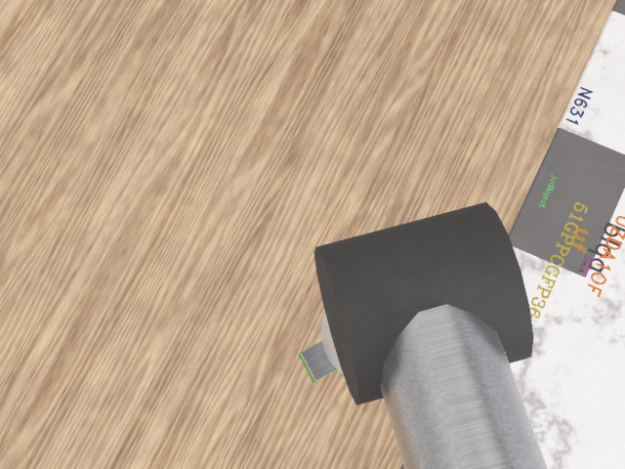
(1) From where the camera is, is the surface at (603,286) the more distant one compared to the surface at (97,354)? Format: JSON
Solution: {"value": false}
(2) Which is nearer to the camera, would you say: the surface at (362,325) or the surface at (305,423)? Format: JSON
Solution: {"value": "surface at (362,325)"}
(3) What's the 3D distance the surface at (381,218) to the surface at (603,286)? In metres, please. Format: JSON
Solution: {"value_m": 1.03}
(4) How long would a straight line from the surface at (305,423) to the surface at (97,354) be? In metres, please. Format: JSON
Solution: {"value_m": 0.32}
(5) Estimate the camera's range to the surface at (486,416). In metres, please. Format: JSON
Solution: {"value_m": 0.64}
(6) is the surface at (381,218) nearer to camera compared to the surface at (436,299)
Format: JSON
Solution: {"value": false}
